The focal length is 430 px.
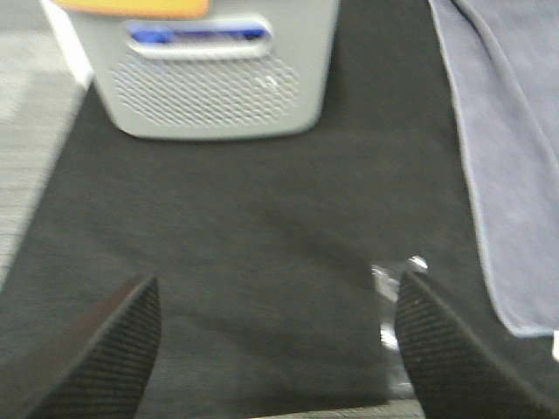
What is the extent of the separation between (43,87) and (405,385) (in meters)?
1.72

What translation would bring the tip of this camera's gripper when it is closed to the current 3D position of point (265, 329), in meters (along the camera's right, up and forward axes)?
(-0.010, -0.083, 0.236)

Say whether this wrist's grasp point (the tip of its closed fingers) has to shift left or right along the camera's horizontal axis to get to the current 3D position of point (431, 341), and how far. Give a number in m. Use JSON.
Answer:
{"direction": "right", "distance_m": 0.035}

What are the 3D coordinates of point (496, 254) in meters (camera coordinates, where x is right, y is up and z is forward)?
(0.199, -0.058, 0.396)

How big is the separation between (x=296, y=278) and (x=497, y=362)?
312mm

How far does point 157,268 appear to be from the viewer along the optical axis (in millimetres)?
390

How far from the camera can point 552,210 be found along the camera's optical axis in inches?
16.64

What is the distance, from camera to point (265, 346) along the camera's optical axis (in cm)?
34.8

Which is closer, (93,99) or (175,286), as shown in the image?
(175,286)

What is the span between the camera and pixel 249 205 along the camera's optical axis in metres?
0.43

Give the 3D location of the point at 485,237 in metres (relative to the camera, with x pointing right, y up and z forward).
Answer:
(0.194, -0.044, 0.406)

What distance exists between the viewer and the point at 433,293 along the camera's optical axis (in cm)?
10.3

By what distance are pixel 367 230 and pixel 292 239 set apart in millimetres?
73

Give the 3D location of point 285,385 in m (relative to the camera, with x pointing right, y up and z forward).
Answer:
(0.006, -0.149, 0.331)

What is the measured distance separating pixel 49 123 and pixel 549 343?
1597 millimetres

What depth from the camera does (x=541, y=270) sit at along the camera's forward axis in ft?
1.27

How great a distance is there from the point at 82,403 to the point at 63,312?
333 mm

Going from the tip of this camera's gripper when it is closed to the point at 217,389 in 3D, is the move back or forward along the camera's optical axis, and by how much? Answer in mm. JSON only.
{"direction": "forward", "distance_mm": 209}

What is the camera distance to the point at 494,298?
1.221ft

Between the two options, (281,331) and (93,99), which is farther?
(93,99)

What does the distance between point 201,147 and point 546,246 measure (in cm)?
35.4

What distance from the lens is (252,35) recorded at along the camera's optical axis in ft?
1.20

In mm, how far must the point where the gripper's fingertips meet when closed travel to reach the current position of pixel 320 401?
242

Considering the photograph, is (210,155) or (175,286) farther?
(210,155)

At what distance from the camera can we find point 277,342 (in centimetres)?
35.0
